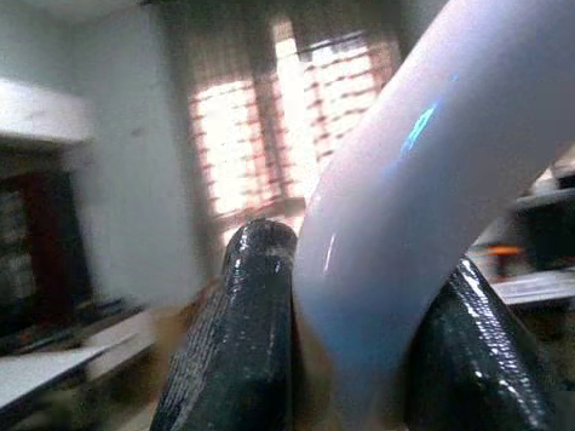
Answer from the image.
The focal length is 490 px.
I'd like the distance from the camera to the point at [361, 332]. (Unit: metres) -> The point at [361, 332] sits about 0.063 meters away.
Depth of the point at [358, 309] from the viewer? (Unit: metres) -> I'd estimate 0.062 meters.
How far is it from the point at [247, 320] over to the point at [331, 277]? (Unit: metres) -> About 0.012 meters.
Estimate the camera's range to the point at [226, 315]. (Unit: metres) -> 0.063 meters.
